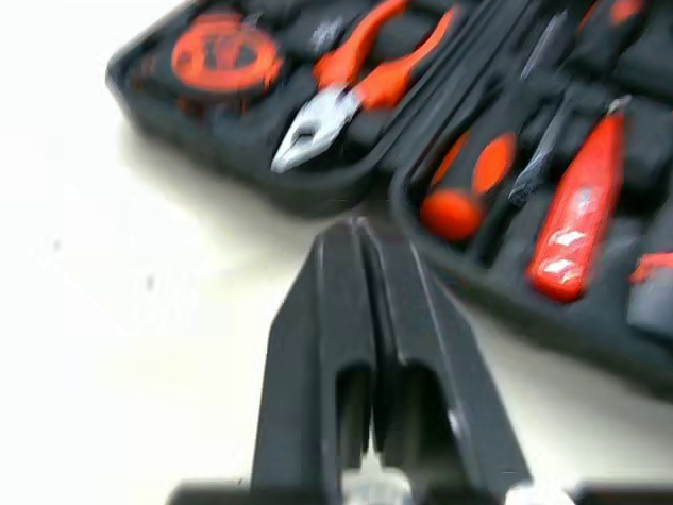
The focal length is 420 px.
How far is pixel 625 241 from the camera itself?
0.498ft

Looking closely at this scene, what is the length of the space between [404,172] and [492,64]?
0.083m

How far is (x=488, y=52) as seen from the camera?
7.86 inches

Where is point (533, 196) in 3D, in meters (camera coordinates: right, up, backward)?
(0.079, 0.023, -0.167)

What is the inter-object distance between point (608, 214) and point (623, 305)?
3.6 centimetres

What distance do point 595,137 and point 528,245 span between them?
0.199 ft

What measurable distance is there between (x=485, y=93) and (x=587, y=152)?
0.169ft

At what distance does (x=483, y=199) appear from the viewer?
16.0 cm

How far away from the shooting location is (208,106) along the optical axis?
19.4 centimetres

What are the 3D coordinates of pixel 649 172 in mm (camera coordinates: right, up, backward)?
(122, 31, -161)

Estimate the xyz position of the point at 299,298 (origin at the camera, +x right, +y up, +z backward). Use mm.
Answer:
(-6, -7, -67)

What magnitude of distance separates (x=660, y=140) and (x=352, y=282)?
172 millimetres

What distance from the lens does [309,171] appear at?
6.96 inches

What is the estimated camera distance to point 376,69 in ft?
0.664

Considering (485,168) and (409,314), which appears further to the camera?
(485,168)

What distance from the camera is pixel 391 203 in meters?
0.162

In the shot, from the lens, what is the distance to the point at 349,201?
0.586 ft

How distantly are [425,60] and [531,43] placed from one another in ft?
0.197

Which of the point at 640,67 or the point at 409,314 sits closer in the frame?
the point at 409,314

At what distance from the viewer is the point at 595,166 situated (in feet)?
0.537
